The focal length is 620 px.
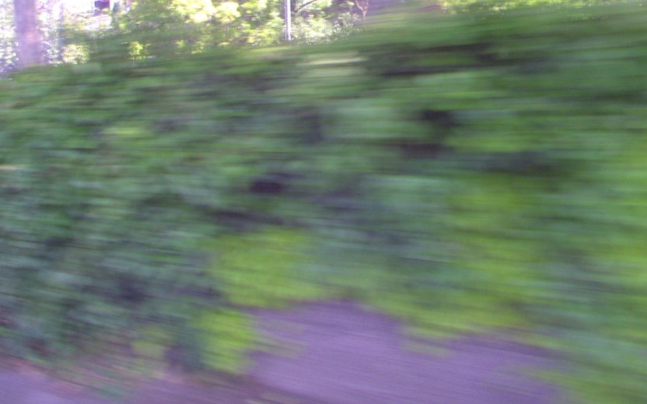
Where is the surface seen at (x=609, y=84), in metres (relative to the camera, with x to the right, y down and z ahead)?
(0.95, -0.38, 2.15)

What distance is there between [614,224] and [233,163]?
5.18 ft

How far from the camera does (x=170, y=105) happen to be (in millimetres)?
2996

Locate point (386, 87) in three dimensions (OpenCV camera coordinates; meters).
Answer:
(0.27, -0.47, 2.67)

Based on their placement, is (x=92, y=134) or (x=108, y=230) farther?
(x=92, y=134)

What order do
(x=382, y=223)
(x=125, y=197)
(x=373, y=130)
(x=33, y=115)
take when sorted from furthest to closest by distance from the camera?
(x=33, y=115) > (x=125, y=197) > (x=382, y=223) > (x=373, y=130)

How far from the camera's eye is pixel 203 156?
313 centimetres

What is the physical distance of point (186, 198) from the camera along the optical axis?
3050 mm

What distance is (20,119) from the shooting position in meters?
3.62

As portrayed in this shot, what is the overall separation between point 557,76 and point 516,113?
0.21 metres

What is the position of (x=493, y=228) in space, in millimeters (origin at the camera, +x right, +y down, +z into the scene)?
(712, 103, 2717)

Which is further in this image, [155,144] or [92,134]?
[92,134]

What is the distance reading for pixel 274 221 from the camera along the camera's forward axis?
3.08m

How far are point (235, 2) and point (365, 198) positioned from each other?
4.59ft

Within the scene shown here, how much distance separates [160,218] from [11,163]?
1.17 m

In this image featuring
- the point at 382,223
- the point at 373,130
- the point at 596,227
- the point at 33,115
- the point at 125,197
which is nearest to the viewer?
the point at 596,227

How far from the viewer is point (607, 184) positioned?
7.59 ft

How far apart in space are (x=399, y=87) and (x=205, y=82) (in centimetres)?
96

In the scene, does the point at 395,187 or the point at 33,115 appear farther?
the point at 33,115

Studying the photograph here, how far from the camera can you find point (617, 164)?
2.26 meters

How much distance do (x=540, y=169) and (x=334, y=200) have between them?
2.74 feet

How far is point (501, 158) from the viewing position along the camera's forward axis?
2422 millimetres

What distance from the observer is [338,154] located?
266 cm
